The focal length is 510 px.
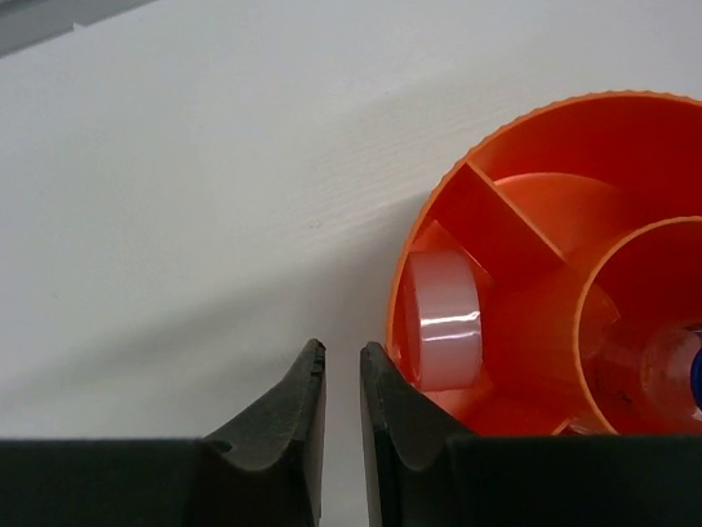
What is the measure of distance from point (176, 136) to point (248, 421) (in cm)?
20.0

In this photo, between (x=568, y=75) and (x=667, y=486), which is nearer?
(x=667, y=486)

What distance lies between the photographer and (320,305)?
23.8 cm

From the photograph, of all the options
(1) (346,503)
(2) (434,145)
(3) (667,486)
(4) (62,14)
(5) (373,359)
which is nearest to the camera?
(3) (667,486)

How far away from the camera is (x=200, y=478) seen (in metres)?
0.04

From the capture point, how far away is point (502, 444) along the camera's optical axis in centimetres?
3.4

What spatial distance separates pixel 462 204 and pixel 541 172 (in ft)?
0.15

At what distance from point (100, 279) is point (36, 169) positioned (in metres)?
0.07

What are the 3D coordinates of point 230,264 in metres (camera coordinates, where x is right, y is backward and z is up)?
(-0.057, -0.242, 0.000)

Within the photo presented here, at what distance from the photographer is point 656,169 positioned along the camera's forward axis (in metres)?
0.18

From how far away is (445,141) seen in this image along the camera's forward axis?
0.817ft

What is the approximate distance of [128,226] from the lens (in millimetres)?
245

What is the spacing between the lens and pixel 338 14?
0.26m

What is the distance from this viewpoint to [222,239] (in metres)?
0.24

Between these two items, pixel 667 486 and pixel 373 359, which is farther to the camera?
pixel 373 359

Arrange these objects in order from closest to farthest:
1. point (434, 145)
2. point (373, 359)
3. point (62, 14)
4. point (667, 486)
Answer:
1. point (667, 486)
2. point (373, 359)
3. point (434, 145)
4. point (62, 14)

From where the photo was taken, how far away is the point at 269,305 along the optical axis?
0.24 metres

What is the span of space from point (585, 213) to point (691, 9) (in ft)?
0.47

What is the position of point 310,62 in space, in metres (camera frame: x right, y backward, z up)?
(-0.020, -0.255, 0.101)

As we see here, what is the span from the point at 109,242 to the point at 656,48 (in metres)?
0.29

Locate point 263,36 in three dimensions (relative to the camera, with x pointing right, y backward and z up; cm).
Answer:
(-4.4, -25.8, 11.5)

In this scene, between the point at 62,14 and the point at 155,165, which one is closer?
the point at 155,165

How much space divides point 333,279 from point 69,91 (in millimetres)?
164
